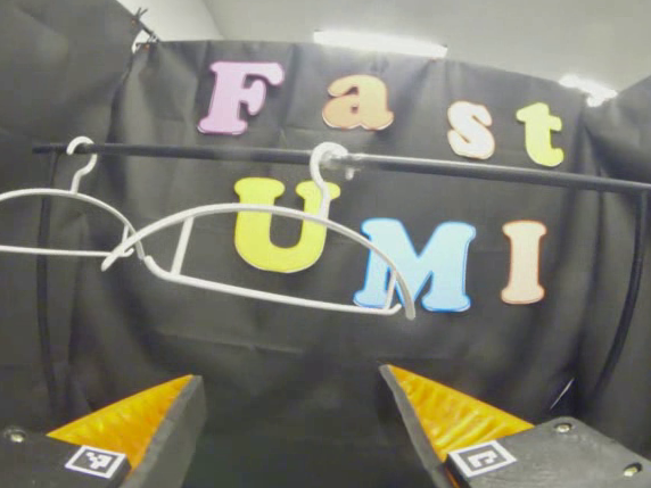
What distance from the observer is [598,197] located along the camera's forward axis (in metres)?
0.564

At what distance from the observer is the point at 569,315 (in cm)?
58.4

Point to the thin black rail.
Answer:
(469, 171)

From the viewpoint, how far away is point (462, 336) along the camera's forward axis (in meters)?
0.585

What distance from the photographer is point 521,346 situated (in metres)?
0.585

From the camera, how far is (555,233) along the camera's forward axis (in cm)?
57.6
